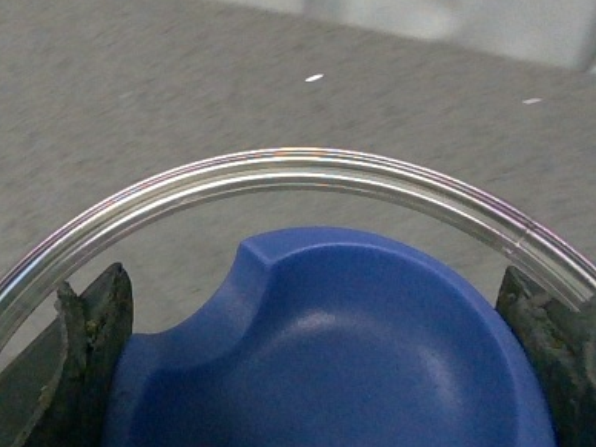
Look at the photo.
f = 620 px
Is the separation between the point at (587, 172) and the camera under 50cm?

yes

Is the separation between the point at (453, 54) and the camera under 74cm?

yes

Is the separation between the blue knob located at (329, 390) and the camera under 21cm?

yes

